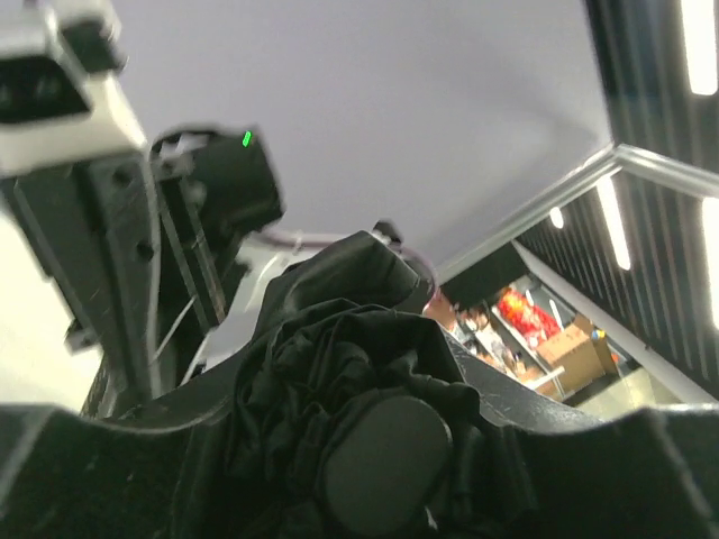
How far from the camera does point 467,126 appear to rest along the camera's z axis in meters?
0.802

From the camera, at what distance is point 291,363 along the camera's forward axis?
0.086m

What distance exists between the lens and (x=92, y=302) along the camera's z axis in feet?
0.566

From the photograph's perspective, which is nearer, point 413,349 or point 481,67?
point 413,349

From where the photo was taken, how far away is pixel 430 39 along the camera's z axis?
28.00 inches

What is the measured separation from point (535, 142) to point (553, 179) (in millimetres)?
101

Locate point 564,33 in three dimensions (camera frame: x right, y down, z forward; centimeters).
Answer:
(35.6, -42.5, 76.9)

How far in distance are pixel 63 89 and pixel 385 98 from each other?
0.623 meters

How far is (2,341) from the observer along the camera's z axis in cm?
48.8

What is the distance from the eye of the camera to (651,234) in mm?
3170

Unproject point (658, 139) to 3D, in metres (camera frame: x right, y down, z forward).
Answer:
(1.780, -0.803, 2.617)

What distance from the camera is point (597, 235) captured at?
148.75 inches

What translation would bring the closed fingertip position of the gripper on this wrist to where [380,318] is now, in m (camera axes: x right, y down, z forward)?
(0.006, -0.008, -0.054)

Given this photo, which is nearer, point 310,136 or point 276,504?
point 276,504

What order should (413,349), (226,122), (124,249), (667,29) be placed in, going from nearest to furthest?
(413,349), (124,249), (226,122), (667,29)

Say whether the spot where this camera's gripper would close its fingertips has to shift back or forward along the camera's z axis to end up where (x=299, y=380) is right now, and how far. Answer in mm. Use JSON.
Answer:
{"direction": "back", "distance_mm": 64}

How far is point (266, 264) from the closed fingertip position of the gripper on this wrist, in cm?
23.2

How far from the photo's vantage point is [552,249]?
4.716 meters

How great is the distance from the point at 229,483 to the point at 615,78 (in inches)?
127.26

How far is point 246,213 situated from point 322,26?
0.492m

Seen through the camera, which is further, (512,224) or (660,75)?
(660,75)

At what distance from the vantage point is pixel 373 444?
6.8 cm

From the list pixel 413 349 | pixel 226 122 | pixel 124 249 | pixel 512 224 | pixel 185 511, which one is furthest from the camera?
pixel 512 224

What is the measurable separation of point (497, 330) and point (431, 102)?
3959 mm

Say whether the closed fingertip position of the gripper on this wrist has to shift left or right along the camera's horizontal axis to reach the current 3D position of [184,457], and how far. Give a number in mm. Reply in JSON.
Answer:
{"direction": "left", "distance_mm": 21}

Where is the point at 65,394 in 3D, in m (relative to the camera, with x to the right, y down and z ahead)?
(-0.359, 0.147, 0.523)

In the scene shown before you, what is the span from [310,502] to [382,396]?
20 millimetres
